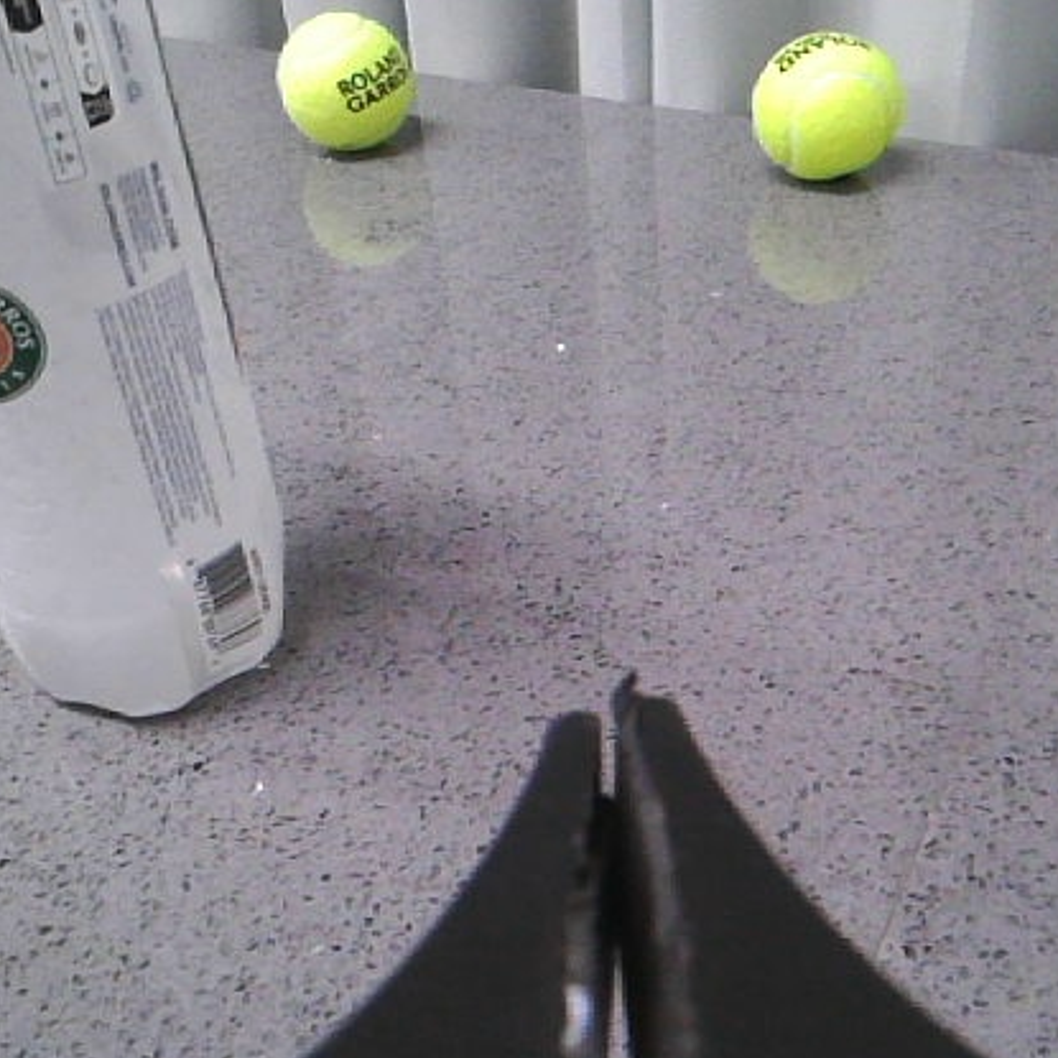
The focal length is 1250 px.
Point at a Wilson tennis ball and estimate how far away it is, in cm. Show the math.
Location: (342, 67)
Edge pixels: (298, 127), (392, 33)
Span in pixels = sqrt((392 - 298)^2 + (127 - 33)^2) = 133 px
Real span: about 6.7 cm
Depth = focal length * real span / span in pixels = 1250 * 6.7 / 133 = 63.0 cm
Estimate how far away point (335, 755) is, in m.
0.31
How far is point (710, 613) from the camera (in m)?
0.35
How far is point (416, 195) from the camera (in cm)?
61.5
